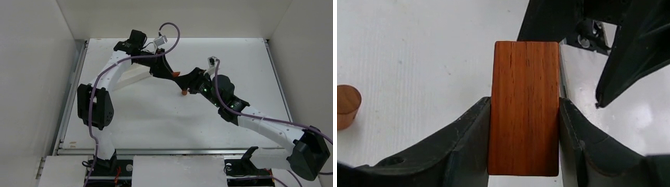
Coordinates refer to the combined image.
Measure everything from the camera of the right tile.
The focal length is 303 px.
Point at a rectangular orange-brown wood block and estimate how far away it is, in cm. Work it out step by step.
Location: (525, 74)
Edge pixels: (523, 175), (525, 41)
Size in the image = sqrt((525 - 523)**2 + (175 - 41)**2) = 134 px
Actual size ~ 5.7 cm
Distance = focal length * actual size / size in the image = 303 * 5.7 / 134 = 12.9 cm
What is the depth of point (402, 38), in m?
0.388
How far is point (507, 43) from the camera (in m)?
0.137
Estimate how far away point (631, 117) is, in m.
0.598
